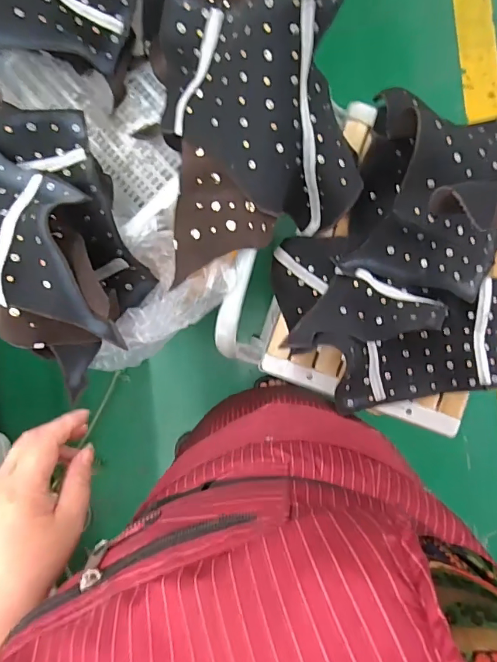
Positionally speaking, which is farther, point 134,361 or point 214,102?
point 134,361

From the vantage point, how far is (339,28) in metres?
1.361

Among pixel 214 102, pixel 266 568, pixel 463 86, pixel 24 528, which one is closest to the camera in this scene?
pixel 266 568

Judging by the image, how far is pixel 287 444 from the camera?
36.1cm

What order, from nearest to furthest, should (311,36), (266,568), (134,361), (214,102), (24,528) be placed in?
(266,568)
(24,528)
(311,36)
(214,102)
(134,361)

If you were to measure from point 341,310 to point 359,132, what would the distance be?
248 millimetres

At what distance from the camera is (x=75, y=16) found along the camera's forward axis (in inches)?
22.02

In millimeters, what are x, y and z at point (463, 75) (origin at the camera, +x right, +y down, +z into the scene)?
(539, -639, 1111)

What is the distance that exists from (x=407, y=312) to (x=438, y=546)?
331mm

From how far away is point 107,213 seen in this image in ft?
1.690

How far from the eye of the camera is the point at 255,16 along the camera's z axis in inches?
18.12

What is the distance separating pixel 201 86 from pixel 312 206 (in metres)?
0.195

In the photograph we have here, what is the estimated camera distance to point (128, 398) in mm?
1160

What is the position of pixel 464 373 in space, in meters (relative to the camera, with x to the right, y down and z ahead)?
(0.281, 0.055, 0.584)

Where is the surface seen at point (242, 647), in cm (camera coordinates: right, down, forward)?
(-0.2, 11.2, 16.3)

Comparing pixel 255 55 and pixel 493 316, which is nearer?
pixel 255 55

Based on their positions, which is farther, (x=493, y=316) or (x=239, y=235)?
(x=493, y=316)

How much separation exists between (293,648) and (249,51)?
513 mm

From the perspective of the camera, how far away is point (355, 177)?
559 mm

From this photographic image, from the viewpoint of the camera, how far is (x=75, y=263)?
1.476 ft

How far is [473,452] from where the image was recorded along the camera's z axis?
1.114 metres

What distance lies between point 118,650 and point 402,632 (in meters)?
0.112

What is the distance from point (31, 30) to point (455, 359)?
0.657m
